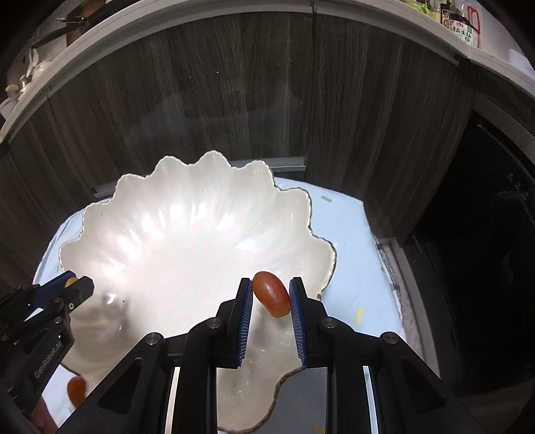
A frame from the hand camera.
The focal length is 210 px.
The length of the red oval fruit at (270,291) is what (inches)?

Roughly 1.2 in

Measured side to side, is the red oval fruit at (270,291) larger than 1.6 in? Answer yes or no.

No

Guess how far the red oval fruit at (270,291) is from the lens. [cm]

Roughly 11.0 cm

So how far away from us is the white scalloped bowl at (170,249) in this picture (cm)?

Roughly 22.1 cm

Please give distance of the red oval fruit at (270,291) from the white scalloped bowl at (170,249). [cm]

Roughly 16.2 cm

